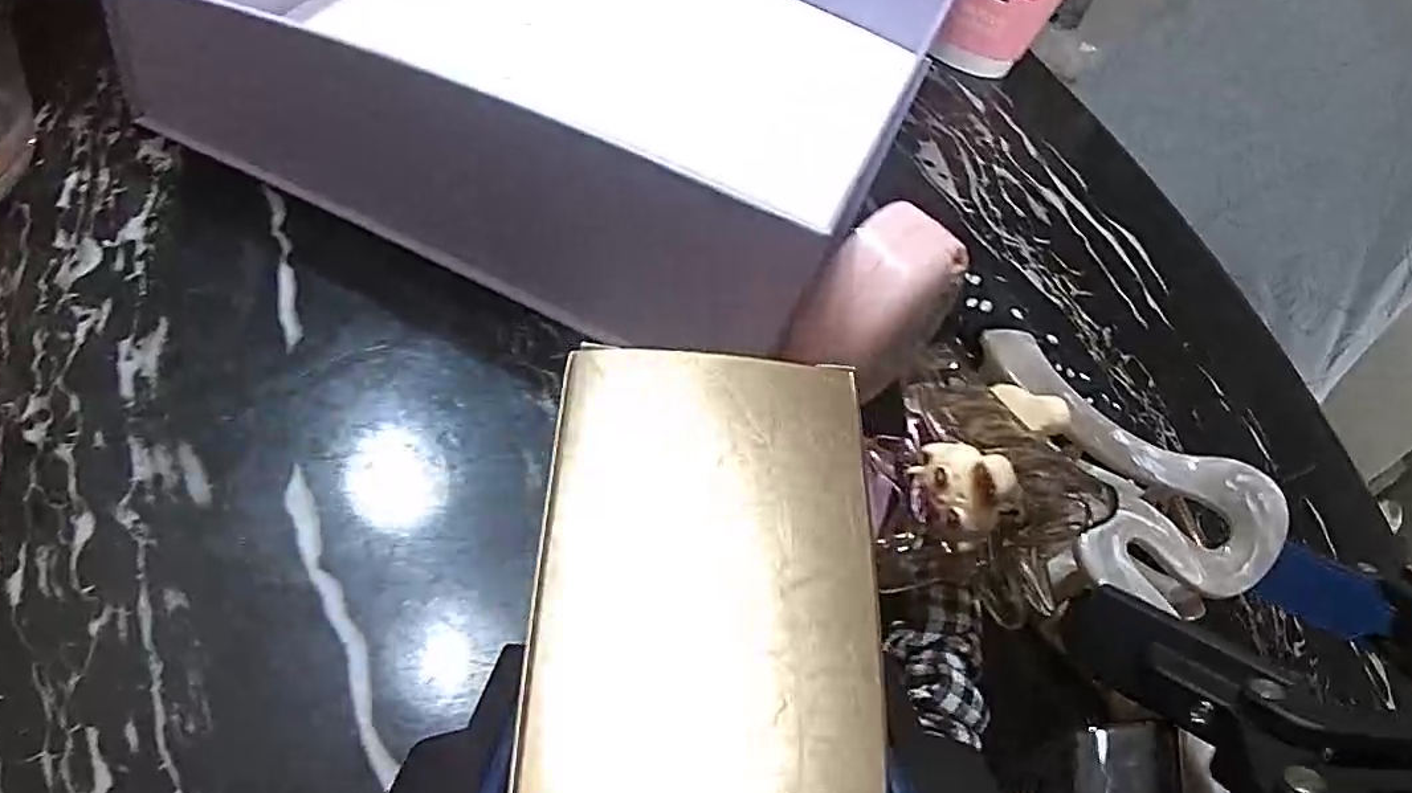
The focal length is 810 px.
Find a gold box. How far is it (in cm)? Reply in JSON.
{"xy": [705, 689], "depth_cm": 9.2}
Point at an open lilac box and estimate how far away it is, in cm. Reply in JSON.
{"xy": [480, 146], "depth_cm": 16.3}
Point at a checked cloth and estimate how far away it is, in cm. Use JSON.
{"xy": [937, 636], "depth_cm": 15.2}
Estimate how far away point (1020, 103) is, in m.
0.32
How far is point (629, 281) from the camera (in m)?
0.18
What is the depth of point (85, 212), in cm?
18.4
